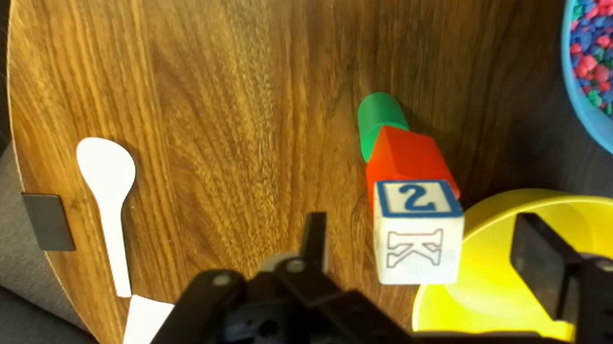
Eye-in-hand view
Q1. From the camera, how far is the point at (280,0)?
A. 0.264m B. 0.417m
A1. A

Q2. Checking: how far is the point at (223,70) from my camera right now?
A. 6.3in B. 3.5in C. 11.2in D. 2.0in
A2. C

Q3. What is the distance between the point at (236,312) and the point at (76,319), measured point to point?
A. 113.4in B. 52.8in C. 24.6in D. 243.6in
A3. B

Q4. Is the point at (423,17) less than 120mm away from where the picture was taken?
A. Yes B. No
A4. B

